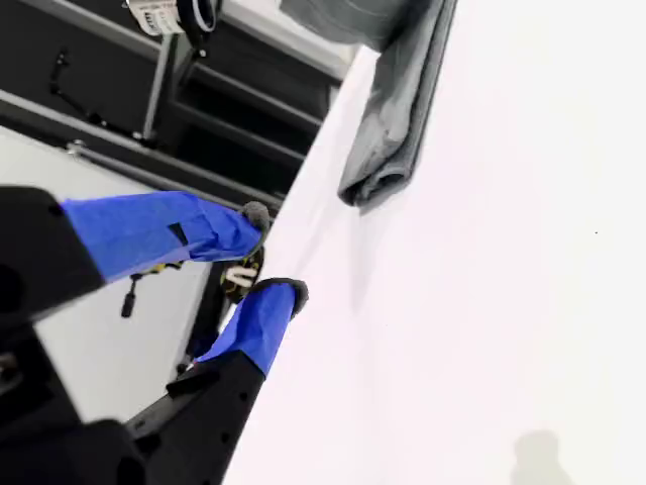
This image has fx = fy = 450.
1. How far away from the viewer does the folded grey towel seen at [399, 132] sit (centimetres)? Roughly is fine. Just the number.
35
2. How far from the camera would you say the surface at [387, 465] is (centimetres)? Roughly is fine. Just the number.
25
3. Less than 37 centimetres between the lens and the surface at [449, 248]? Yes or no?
yes
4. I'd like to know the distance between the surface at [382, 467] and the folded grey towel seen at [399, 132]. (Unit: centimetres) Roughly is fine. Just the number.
23
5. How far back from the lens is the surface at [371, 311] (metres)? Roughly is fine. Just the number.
0.33
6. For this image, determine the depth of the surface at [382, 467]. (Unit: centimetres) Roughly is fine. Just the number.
25
